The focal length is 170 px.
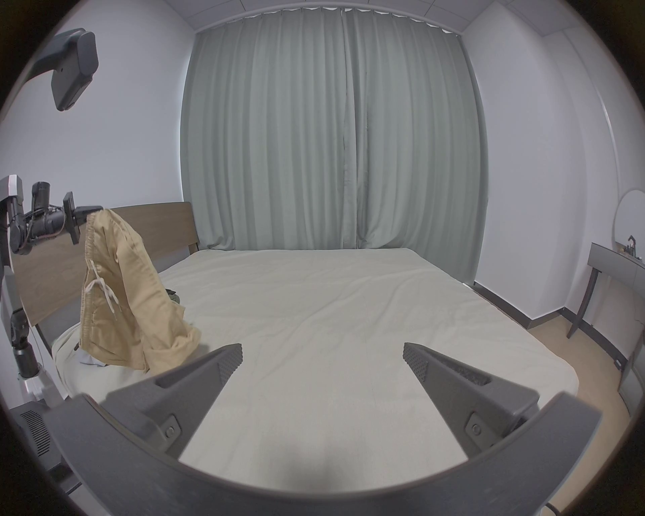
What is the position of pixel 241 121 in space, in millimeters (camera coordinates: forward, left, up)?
(1153, 684, 1161)

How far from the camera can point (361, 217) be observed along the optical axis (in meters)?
1.411

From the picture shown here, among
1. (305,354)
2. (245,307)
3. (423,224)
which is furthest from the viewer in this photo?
(423,224)

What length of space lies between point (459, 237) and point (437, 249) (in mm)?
256

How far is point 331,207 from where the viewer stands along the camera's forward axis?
4.630 feet

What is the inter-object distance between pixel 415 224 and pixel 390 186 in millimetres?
383

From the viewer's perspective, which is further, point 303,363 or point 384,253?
point 384,253

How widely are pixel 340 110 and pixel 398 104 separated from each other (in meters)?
0.483

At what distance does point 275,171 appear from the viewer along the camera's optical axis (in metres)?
1.300

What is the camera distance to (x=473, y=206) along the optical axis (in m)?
1.242

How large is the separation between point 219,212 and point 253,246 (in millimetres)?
438

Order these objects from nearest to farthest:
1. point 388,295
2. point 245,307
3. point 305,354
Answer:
point 305,354 → point 245,307 → point 388,295

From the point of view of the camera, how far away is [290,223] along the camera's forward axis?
4.717 ft

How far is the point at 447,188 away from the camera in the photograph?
121.6 centimetres

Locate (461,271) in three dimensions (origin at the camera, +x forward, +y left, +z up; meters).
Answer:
(1.439, -1.378, -0.131)

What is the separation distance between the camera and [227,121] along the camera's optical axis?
3.683 ft

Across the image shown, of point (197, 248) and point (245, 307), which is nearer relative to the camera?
point (245, 307)

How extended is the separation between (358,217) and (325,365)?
1205 mm

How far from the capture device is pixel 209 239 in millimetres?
1430

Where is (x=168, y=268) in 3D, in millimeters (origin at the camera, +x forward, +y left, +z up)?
(1016, 1117, -72)

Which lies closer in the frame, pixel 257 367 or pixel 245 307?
pixel 257 367

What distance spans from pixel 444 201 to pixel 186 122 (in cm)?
239.8

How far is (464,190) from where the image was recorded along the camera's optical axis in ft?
3.986
